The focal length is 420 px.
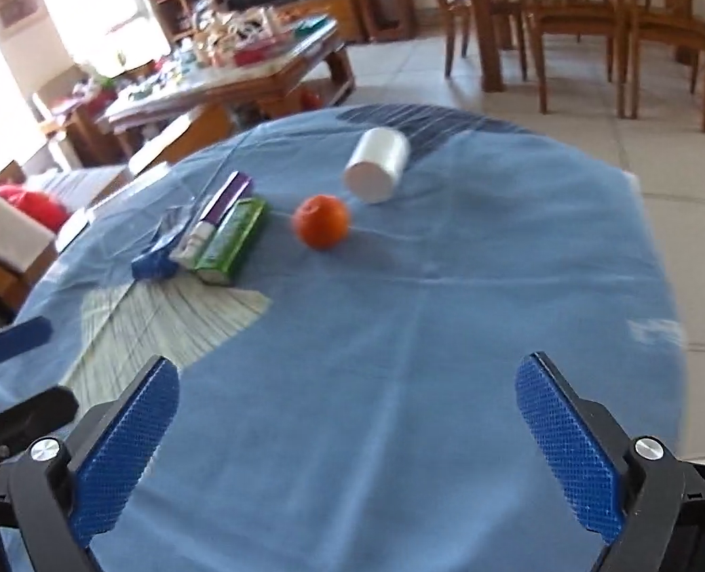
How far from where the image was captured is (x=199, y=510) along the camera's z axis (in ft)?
0.586

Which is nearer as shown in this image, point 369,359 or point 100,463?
point 100,463

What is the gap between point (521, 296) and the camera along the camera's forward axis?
216 mm

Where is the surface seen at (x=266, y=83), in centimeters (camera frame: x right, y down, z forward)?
(-38.3, -89.9, 168.4)

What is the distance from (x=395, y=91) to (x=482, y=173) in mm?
2133

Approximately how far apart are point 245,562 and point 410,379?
0.120 metres

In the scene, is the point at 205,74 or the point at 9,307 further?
the point at 205,74

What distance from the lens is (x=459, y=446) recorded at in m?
0.172

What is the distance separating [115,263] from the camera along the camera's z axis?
1.160 feet

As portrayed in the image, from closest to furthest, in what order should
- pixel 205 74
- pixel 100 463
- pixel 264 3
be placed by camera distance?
1. pixel 100 463
2. pixel 205 74
3. pixel 264 3

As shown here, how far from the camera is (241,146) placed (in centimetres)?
44.5

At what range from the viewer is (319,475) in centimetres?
18.1

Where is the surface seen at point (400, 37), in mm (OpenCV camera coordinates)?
(392, -1927, 2849)

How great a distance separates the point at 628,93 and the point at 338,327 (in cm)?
209.1

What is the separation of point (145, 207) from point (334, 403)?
0.332 metres

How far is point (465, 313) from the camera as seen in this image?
221 mm

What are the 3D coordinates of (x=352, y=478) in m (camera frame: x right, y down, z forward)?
(0.000, 0.087, 0.176)

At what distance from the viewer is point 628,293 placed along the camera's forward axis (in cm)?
19.2

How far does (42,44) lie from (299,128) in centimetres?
383.5

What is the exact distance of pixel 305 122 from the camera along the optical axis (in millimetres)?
440

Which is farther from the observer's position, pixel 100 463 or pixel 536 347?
pixel 536 347

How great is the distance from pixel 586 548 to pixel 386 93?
239.1cm

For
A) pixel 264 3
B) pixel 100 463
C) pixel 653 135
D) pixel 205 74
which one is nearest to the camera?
pixel 100 463
